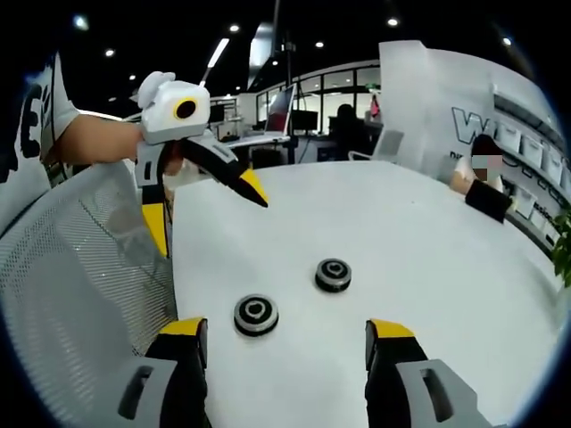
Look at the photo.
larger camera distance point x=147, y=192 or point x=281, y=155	point x=281, y=155
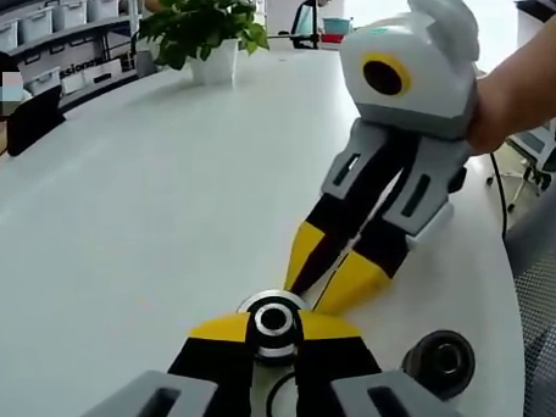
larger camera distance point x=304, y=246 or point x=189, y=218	point x=189, y=218
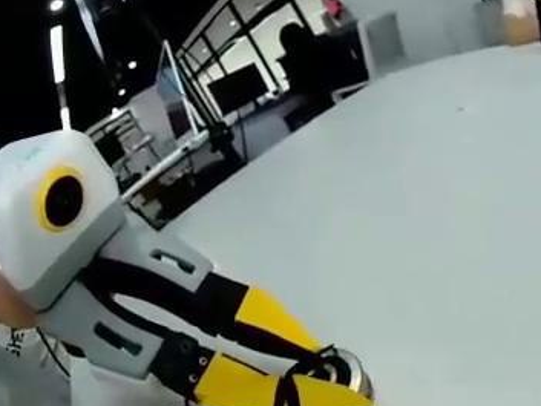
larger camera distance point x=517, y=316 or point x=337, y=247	point x=337, y=247
